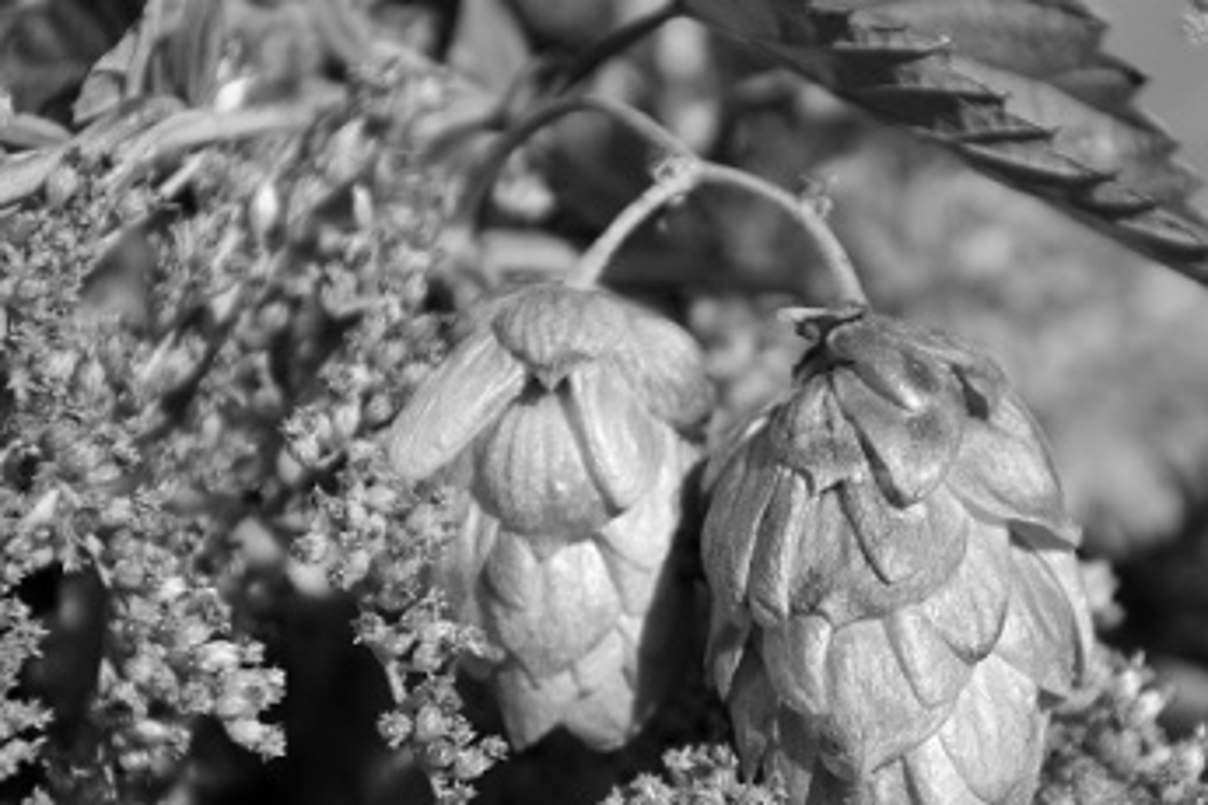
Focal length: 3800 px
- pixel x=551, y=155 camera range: 30.0 cm
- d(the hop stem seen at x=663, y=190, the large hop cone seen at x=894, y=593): 3.7 cm
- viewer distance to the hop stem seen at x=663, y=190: 25.8 cm
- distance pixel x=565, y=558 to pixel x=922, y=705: 2.7 cm
